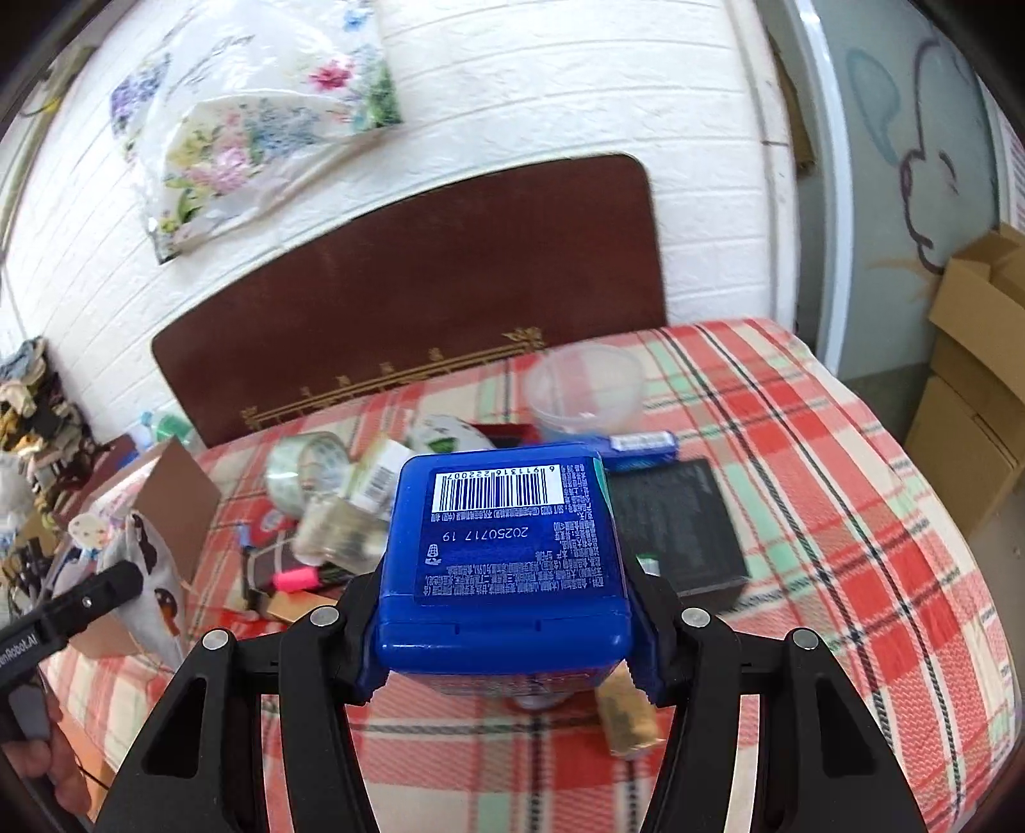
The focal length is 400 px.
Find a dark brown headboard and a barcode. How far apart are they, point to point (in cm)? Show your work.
Dark brown headboard: pixel (503, 264), depth ≈ 44.3 cm
Barcode: pixel (532, 484), depth ≈ 9.7 cm
Gap across the image ≈ 22.0 cm
Depth gap = 44.3 − 9.7 = 34.6 cm
Total distance = √(gap across the image² + depth gap²) = √(22.0² + 34.6²) = 41.0 cm
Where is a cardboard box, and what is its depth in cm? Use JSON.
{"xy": [179, 510], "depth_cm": 35.5}
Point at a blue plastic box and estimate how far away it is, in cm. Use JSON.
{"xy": [503, 588], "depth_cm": 7.9}
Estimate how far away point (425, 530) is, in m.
0.091
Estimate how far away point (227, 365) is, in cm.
52.1
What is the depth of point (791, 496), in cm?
24.1
